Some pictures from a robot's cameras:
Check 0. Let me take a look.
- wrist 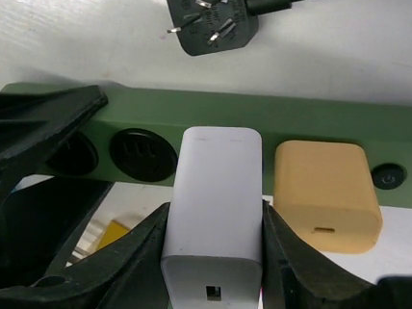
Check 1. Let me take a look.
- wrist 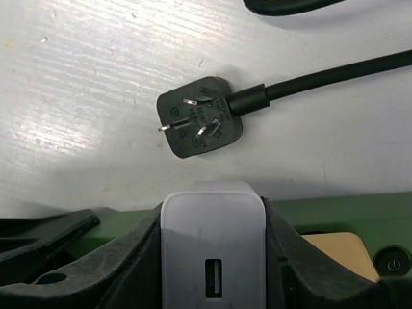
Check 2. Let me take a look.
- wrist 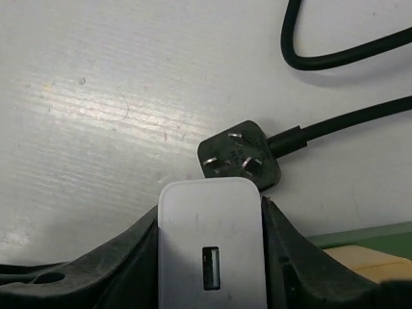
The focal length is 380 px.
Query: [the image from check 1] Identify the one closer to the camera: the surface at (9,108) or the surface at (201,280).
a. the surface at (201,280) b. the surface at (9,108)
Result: a
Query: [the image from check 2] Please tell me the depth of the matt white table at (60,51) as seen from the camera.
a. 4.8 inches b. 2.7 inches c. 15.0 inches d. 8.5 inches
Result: d
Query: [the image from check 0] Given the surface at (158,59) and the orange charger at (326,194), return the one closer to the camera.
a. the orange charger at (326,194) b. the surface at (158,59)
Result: a
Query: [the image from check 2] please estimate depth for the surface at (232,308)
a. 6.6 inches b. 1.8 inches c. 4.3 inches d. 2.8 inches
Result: c
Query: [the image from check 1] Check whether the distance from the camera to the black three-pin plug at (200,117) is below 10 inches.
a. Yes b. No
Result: a
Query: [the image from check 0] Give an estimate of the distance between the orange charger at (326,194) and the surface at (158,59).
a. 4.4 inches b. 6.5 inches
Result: a
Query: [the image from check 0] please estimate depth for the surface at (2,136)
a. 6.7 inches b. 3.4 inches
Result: a
